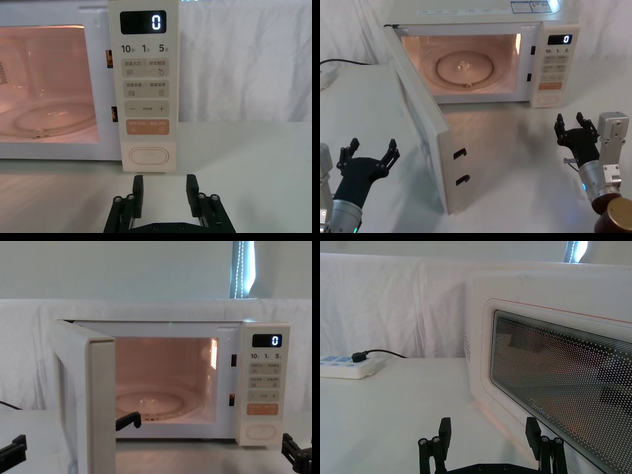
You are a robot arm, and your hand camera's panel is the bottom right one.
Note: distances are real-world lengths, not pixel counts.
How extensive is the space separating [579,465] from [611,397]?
0.261ft

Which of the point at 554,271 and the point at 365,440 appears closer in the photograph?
the point at 554,271

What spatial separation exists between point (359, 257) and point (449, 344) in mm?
376

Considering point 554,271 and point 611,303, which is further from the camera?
point 554,271

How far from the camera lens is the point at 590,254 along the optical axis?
0.862 meters

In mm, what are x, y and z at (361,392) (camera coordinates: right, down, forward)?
(-255, 78, 420)

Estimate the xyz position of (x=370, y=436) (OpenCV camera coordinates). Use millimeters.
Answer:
(-169, 125, 302)

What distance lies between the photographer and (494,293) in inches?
10.83

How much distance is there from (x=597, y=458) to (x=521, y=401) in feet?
0.346

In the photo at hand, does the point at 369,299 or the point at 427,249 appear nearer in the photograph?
the point at 369,299

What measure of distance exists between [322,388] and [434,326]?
1.157 ft

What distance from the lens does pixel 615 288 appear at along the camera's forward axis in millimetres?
144

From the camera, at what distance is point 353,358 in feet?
1.616

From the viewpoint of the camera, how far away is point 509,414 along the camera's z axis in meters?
0.286

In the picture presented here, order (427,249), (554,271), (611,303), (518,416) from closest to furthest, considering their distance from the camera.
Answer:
1. (611,303)
2. (554,271)
3. (518,416)
4. (427,249)

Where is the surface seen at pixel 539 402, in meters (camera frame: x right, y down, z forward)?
(0.075, 0.055, 0.233)

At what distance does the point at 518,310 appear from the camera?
9.38 inches

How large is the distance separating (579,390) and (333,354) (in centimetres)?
76.1

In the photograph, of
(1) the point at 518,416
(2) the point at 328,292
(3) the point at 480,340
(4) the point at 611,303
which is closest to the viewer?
(4) the point at 611,303

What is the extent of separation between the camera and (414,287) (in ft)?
2.001

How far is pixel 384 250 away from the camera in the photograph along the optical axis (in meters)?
0.758

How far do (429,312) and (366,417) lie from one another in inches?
15.67

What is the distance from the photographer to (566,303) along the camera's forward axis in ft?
0.591
